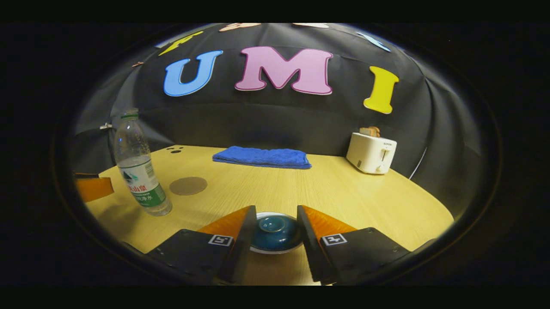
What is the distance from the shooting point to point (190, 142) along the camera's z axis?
587 mm

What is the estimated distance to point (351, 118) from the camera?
46.1 cm

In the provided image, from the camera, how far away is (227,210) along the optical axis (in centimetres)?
21.0

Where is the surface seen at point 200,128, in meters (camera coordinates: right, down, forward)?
(-0.365, -0.204, 0.533)

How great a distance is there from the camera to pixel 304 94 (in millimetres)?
420

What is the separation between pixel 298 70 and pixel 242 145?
17.87 inches

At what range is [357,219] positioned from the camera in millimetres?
188

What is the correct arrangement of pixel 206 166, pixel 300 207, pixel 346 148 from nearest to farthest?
pixel 300 207, pixel 206 166, pixel 346 148

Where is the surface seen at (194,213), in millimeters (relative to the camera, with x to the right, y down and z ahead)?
(-145, 100, 182)

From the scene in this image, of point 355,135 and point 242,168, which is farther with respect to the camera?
point 355,135

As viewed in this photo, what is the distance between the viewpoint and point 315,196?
27.3cm

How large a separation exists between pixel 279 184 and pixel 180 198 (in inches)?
9.53

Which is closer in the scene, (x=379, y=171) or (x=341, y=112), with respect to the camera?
(x=379, y=171)

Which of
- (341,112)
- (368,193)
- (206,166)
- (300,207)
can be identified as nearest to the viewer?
(300,207)

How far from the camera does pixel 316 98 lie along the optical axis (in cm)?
42.7

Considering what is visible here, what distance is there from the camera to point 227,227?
3.55 inches

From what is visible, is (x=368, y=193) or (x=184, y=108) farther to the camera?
(x=184, y=108)

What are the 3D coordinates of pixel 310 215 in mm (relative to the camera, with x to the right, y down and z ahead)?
(35, 57, 117)

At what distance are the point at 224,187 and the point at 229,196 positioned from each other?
4.1 centimetres

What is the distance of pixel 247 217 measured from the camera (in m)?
0.111

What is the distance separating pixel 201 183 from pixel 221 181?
5.5 cm

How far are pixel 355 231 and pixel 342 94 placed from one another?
55.1 cm

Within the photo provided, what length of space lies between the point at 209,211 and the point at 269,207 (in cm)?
11.1
